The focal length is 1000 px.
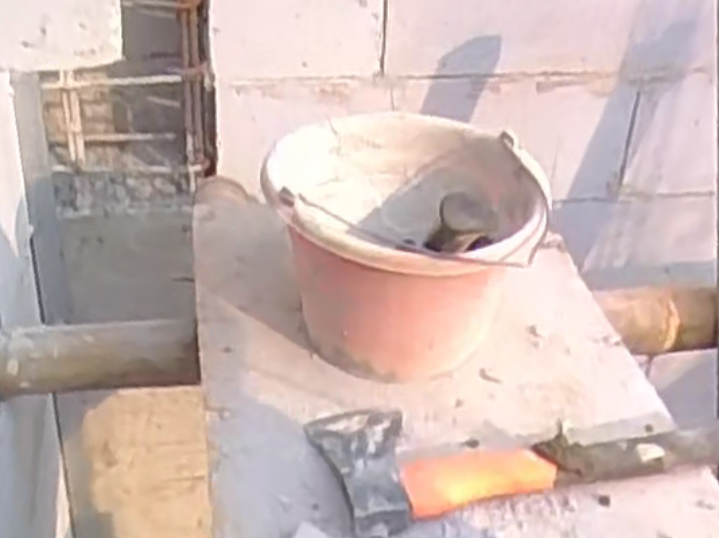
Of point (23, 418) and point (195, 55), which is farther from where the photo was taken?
point (23, 418)

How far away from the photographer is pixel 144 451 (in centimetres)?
167.1

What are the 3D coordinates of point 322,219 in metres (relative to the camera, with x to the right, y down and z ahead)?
(-0.029, -0.038, 0.767)

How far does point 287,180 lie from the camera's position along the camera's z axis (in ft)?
3.097

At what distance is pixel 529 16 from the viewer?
1.339 m

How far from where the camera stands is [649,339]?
3.656ft

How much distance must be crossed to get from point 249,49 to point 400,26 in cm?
21.7

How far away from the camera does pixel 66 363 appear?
1021 millimetres

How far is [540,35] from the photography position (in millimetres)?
1351

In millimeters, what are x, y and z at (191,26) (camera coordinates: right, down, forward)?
(-232, -337, 1373)

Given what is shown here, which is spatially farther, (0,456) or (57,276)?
(57,276)

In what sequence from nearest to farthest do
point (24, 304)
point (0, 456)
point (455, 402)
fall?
point (455, 402), point (0, 456), point (24, 304)

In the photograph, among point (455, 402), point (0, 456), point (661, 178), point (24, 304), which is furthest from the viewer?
point (661, 178)

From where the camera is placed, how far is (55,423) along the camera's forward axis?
1583mm

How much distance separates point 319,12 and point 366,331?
0.667 meters

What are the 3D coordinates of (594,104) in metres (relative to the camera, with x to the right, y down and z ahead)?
(0.326, -0.229, 1.401)

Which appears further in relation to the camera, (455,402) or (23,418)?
(23,418)

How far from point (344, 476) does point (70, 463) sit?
100.4 centimetres

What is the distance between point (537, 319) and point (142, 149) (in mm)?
838

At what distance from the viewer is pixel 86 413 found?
5.286 feet

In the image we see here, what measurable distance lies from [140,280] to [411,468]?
2.771 feet

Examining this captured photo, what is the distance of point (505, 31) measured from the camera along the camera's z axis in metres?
1.346

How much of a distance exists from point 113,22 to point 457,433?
1.370 ft
